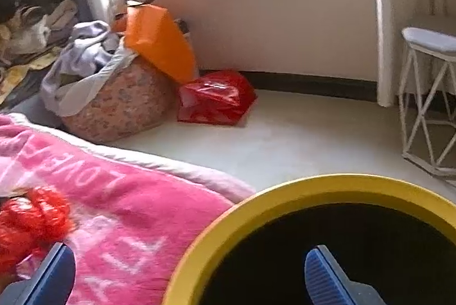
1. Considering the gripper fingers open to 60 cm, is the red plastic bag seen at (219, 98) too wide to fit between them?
no
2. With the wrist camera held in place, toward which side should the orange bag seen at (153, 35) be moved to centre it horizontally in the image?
right
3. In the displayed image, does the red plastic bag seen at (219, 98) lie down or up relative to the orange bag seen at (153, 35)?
down
